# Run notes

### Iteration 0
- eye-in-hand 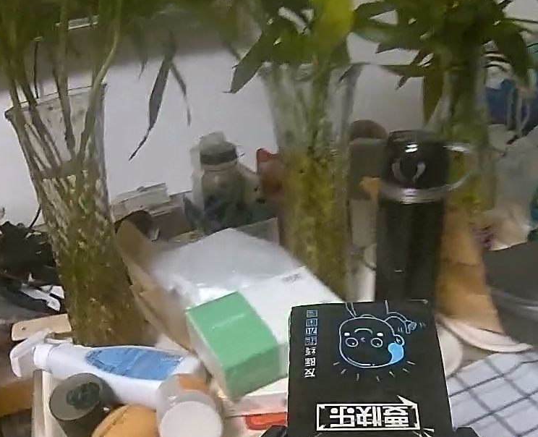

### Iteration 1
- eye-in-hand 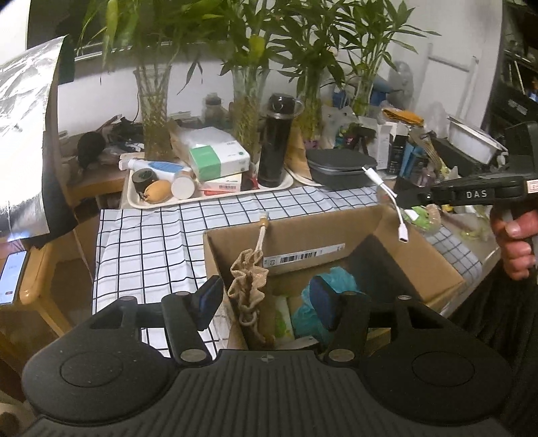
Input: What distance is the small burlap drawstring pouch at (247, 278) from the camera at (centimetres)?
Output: 18.6 centimeters
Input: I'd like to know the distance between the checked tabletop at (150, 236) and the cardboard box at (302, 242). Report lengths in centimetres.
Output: 31.5 centimeters
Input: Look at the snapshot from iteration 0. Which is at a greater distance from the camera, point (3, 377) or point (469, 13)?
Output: point (3, 377)
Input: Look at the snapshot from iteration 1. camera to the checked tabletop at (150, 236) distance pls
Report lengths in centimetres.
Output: 46.0 centimeters
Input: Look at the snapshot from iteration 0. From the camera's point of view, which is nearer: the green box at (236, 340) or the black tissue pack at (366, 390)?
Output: the black tissue pack
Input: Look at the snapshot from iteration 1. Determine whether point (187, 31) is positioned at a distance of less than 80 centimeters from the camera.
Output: yes
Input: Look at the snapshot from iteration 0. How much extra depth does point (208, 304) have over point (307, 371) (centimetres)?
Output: 34.8 centimeters
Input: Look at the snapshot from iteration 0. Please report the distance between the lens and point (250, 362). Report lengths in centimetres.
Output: 44.7 centimeters
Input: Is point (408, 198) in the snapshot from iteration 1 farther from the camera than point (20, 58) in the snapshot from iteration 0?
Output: no
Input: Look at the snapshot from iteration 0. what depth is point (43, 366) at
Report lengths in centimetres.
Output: 53.4 centimeters
